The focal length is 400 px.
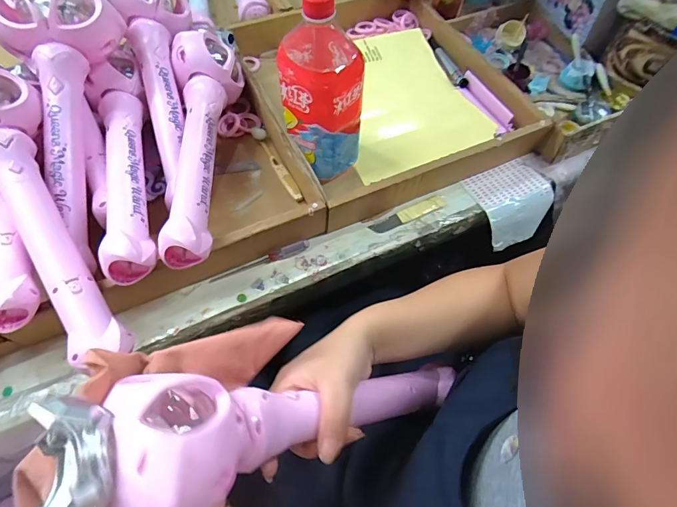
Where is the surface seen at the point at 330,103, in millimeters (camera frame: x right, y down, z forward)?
(-8, -161, 431)

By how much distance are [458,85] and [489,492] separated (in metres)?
0.578

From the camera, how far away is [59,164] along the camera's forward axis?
424 millimetres

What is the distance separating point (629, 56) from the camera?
24.17 inches

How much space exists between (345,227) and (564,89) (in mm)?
456

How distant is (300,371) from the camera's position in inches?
12.87

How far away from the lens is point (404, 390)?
381mm

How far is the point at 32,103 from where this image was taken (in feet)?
1.394

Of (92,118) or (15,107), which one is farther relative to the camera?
(92,118)

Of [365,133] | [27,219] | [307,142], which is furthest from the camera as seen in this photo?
[365,133]

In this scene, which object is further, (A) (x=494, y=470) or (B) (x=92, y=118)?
(B) (x=92, y=118)

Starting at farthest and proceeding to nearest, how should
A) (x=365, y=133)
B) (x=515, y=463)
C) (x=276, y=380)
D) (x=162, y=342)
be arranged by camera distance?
(x=365, y=133) > (x=162, y=342) > (x=276, y=380) > (x=515, y=463)

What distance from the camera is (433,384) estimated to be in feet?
1.342

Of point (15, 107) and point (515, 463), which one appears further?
point (15, 107)

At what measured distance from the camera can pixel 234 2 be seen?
0.717 meters

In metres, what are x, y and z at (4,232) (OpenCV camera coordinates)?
(-0.315, -0.020, 0.381)

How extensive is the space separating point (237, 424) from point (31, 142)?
0.374 m

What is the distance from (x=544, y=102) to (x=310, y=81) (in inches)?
16.56

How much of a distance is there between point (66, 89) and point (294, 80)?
246mm

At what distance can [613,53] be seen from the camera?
2.114 feet

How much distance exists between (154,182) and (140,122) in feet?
0.241

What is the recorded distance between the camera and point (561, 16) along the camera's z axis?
681 mm

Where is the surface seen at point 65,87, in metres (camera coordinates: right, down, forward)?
(-0.293, -0.178, 0.432)
